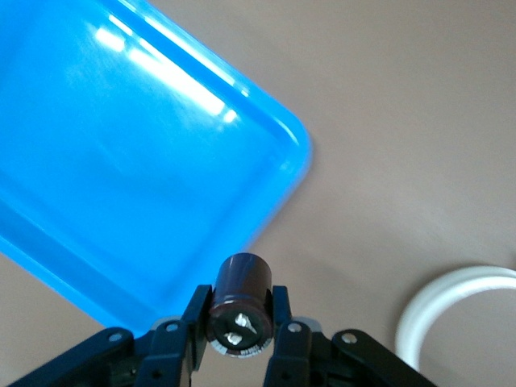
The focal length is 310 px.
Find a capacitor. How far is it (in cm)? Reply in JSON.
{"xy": [243, 282], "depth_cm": 14.1}
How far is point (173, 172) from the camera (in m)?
0.300
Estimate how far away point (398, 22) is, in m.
0.274
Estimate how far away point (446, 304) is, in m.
0.292
